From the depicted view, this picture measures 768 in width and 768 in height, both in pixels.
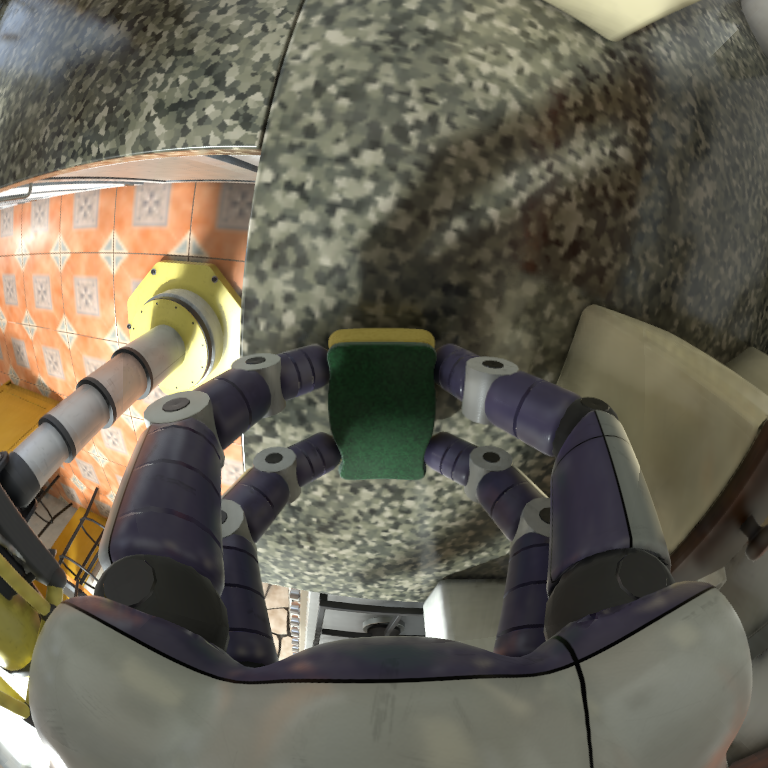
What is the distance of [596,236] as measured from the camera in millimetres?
185

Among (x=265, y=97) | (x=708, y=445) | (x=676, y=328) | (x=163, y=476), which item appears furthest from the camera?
(x=676, y=328)

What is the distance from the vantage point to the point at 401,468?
0.690 ft

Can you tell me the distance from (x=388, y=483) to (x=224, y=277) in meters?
1.059

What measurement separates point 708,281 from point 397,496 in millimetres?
363

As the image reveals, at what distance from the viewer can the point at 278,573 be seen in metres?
0.362

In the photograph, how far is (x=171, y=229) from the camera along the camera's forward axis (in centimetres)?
95.0

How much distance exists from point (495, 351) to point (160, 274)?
123.4 cm

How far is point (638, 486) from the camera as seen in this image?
2.54 inches

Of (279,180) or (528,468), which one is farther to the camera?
(528,468)

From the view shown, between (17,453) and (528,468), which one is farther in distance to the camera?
(17,453)

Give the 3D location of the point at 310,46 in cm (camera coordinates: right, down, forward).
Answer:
(-4.6, -21.2, 12.7)

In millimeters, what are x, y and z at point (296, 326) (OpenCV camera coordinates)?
(-59, -39, 217)

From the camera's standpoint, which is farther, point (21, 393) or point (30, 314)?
point (21, 393)

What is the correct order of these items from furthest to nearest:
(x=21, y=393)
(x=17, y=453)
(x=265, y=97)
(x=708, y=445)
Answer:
(x=21, y=393) > (x=17, y=453) > (x=265, y=97) > (x=708, y=445)

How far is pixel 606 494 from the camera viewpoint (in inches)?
2.53

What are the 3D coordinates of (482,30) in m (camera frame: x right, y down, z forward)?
(0.064, -0.229, 0.120)

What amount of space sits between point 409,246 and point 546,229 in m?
0.094

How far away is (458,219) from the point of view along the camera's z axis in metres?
0.185

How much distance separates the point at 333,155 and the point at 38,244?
6.183 feet

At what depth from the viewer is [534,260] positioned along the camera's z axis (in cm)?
19.6

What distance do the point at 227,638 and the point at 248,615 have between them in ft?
0.170

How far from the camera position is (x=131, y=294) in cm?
105.0
